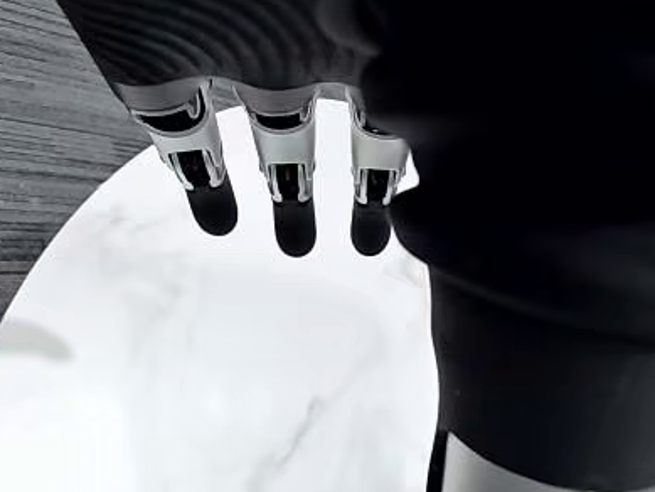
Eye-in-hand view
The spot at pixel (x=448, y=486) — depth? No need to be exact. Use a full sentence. The distance between the camera and the spot at pixel (x=448, y=486) comes out to 3 inches.
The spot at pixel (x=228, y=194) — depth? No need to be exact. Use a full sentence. The distance between the camera and the spot at pixel (x=228, y=194) comes out to 8 inches.
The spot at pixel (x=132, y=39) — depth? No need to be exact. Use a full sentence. The distance between the camera and the spot at pixel (x=132, y=39) comes out to 4 inches.
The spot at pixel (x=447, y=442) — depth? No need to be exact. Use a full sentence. The distance between the camera and the spot at pixel (x=447, y=442) comes out to 3 inches.
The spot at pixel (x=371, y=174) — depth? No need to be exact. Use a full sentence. The distance between the camera and the spot at pixel (x=371, y=174) comes out to 7 inches.
